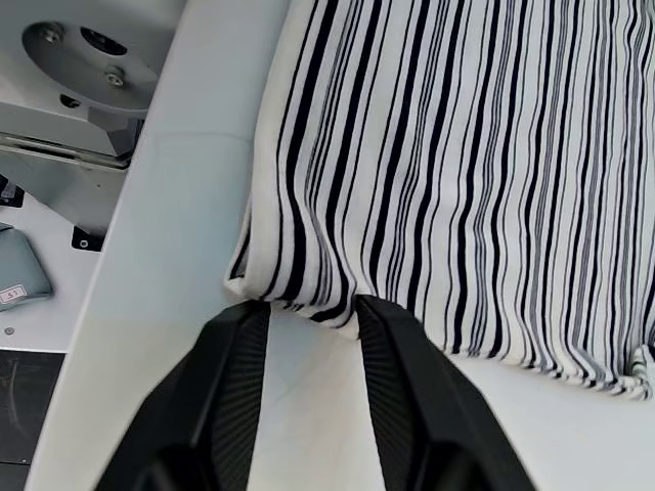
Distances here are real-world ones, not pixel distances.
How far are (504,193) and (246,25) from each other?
127 millimetres

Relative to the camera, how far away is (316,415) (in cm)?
11.3

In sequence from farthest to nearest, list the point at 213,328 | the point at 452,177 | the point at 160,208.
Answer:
the point at 452,177 → the point at 160,208 → the point at 213,328

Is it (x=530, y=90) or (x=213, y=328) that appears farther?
(x=530, y=90)

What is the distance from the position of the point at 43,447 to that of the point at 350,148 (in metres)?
0.138

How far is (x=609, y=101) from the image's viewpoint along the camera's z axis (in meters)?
0.165

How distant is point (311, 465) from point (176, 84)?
0.141 m

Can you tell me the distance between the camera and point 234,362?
6.4 centimetres

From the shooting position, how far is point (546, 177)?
0.152 meters

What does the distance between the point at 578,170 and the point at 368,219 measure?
0.124 metres

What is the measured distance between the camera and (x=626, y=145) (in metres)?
0.167

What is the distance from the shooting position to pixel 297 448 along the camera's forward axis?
112 millimetres

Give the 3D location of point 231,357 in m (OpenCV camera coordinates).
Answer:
(-0.019, 0.018, 0.064)

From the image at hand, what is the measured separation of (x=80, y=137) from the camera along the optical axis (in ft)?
0.617

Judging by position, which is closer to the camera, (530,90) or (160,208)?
(160,208)

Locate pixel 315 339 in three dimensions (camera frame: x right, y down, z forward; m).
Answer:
(-0.003, 0.025, 0.107)

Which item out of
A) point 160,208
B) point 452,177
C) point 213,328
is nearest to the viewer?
point 213,328

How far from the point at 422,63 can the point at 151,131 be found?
0.108 metres

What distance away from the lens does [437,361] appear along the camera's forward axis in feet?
0.211

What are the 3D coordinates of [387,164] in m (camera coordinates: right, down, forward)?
(0.025, -0.041, 0.123)

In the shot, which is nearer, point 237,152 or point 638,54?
point 237,152

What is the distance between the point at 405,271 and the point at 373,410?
0.188ft

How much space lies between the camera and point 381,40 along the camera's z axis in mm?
122
